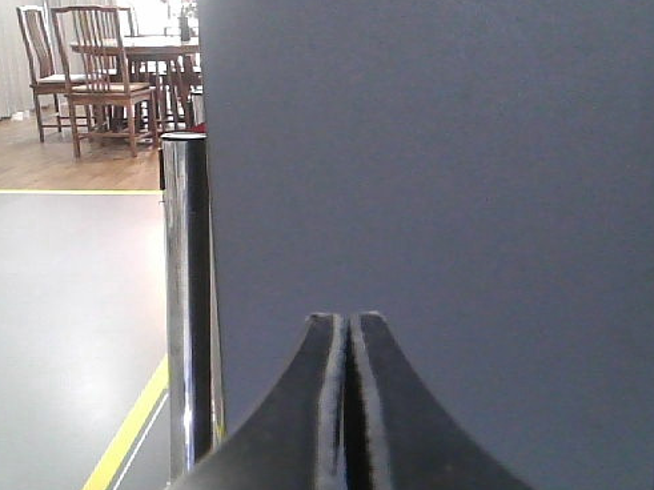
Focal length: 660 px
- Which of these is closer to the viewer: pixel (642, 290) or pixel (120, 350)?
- Pixel (642, 290)
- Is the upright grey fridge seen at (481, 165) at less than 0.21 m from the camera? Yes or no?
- No
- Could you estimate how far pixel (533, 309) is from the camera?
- 0.541 m
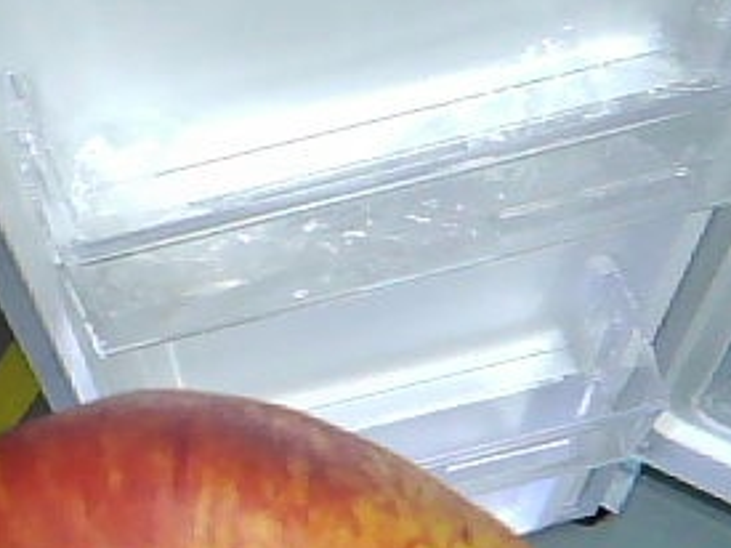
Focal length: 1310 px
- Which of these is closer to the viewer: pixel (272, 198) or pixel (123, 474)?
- Pixel (123, 474)
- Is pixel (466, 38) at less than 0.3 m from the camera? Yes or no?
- No
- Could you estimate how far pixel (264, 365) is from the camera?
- 0.710 m
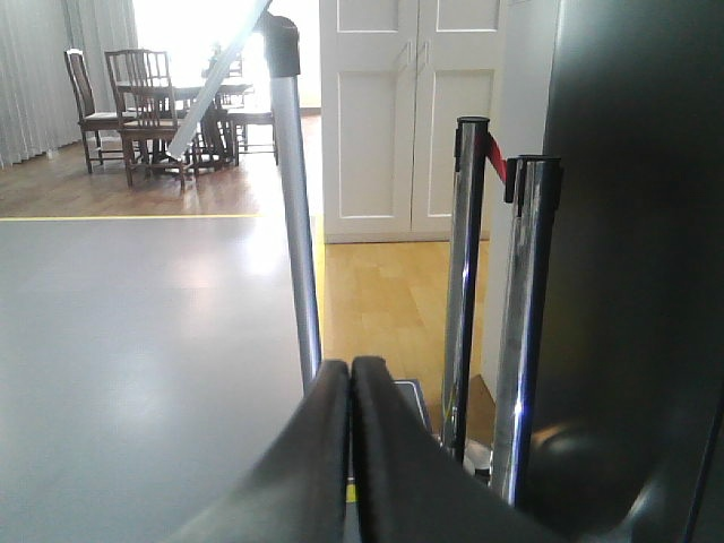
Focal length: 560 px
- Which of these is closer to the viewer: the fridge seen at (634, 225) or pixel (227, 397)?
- The fridge seen at (634, 225)
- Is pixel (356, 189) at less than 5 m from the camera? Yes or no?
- Yes
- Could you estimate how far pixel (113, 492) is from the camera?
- 1.386 m
